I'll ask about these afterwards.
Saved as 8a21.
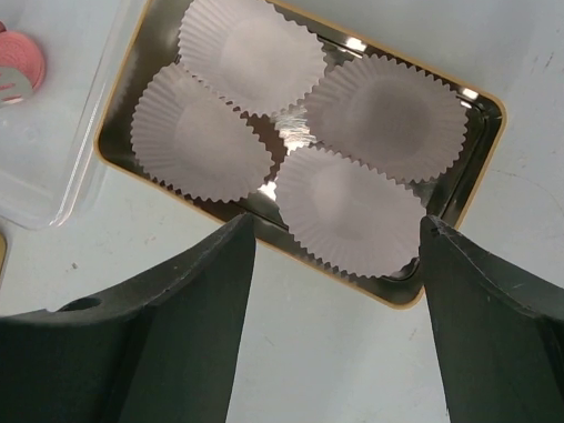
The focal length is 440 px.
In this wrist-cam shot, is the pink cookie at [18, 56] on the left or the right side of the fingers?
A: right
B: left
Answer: B
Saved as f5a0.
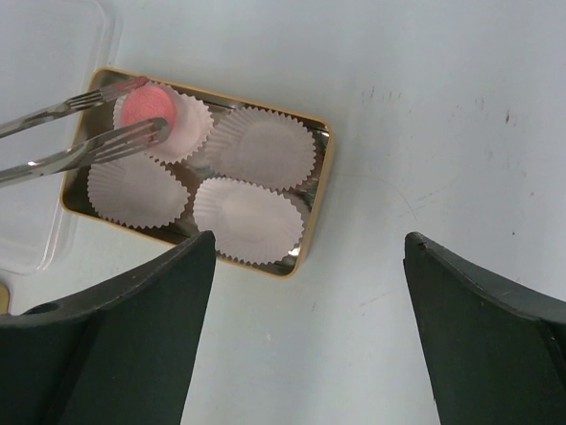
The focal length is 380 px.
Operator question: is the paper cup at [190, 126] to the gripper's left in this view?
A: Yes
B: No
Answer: A
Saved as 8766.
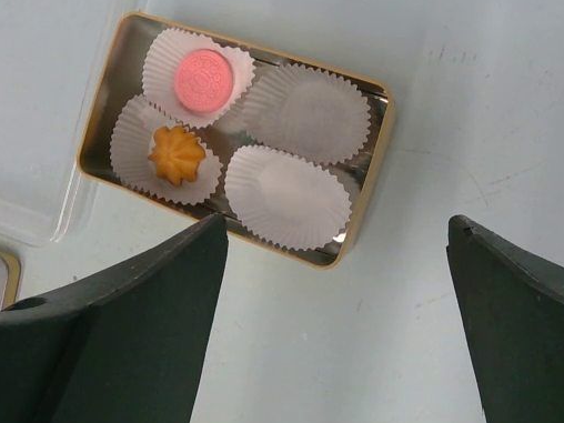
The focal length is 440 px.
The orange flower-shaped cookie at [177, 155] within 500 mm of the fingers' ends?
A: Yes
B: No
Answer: A
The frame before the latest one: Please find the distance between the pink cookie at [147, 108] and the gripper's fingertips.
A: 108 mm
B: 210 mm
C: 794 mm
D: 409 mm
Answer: B
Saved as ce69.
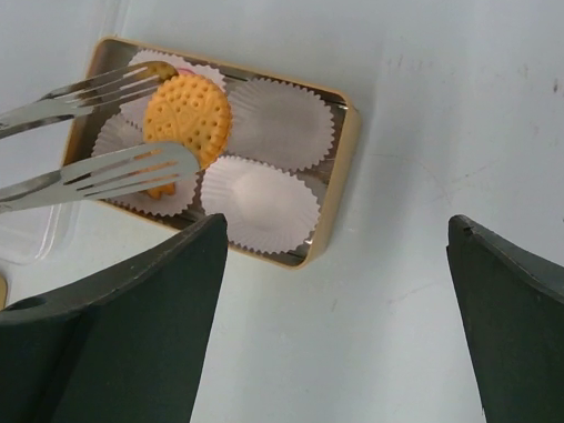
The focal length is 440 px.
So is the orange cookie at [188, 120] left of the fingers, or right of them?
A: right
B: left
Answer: B
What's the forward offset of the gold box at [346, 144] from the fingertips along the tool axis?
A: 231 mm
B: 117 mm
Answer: B
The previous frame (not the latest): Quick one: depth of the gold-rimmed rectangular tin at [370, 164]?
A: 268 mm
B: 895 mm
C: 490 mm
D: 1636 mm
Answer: A
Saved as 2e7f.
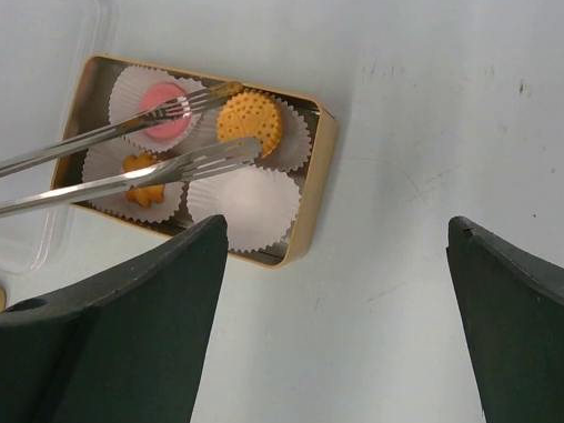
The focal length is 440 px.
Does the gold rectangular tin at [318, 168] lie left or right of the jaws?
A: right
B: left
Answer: B
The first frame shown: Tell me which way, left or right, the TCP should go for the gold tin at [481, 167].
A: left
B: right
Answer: B
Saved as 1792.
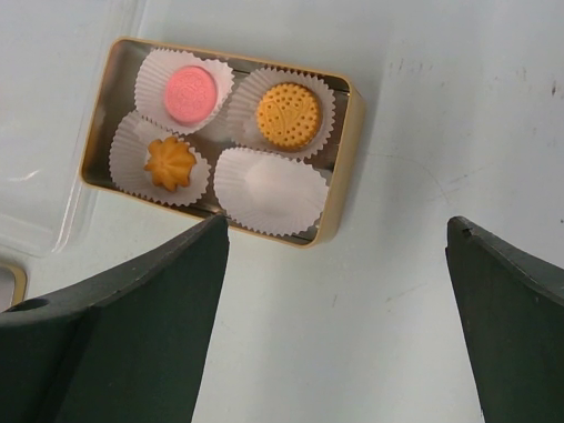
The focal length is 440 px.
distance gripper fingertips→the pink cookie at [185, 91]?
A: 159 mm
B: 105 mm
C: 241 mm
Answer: C
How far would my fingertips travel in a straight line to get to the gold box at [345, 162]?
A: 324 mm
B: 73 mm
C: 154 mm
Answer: C
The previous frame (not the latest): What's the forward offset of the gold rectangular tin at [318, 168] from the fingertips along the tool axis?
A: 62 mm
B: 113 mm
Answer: B
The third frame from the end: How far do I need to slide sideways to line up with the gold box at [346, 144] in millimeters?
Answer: right: 6 mm
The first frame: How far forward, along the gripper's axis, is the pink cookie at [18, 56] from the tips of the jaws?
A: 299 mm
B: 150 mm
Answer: B
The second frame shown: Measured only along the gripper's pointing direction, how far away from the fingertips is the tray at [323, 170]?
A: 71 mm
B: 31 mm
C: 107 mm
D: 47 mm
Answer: C
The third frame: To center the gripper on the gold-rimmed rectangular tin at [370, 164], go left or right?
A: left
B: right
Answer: B
